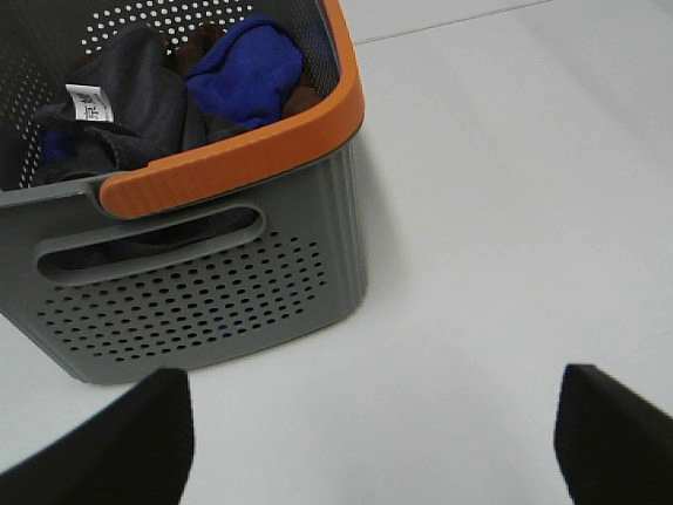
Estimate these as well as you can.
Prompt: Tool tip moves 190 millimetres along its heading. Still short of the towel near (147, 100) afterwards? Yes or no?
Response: Yes

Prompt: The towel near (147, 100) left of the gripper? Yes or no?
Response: Yes

